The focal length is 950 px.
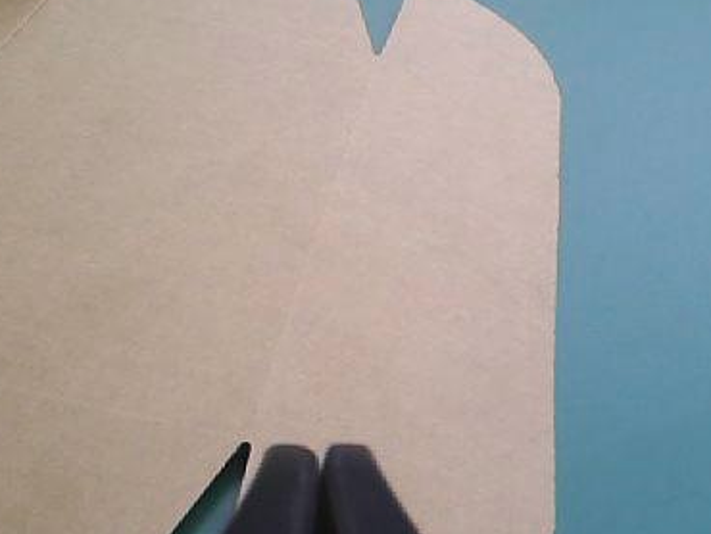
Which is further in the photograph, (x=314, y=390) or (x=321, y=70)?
(x=321, y=70)

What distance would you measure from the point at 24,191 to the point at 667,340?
0.886ft

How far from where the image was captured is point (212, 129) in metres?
0.454

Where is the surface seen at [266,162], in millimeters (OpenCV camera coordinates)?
(-42, -49, 441)

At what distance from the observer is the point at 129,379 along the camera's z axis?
1.066 ft

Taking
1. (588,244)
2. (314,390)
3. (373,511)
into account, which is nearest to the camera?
(373,511)

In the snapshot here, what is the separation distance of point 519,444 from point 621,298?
3.91 inches

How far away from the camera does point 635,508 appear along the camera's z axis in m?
0.323

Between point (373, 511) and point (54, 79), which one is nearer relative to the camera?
point (373, 511)

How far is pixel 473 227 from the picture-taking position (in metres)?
0.427

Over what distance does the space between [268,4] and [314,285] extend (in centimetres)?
23.8

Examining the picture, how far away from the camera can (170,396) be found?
0.322m

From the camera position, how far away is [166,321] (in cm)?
34.9

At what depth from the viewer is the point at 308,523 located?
0.097 metres

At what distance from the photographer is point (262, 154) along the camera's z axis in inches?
17.48

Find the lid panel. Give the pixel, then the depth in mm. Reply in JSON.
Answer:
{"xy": [177, 233], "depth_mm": 392}

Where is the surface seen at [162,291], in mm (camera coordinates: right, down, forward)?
(-74, 9, 362)

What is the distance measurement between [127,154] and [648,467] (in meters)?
0.254
